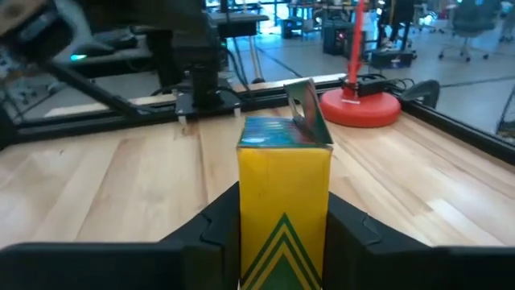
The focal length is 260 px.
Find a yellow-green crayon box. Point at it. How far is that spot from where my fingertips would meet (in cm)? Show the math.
Where the fingertips would meet: pixel (280, 191), depth ≈ 10.9 cm
Yellow-green crayon box: pixel (283, 145), depth ≈ 7.9 cm
Forward = object depth - fingertip depth = 7.9 - 10.9 = -3.0 cm
Right of the fingertips ≈ -0.2 cm
Down from the fingertips ≈ -1.9 cm
Total distance = √(forward² + right² + down²) = √((-3.0)² + (-0.2)² + (-1.9)²) = 3.6 cm
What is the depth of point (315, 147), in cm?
7.8
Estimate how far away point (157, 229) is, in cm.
27.0
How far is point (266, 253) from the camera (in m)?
0.081
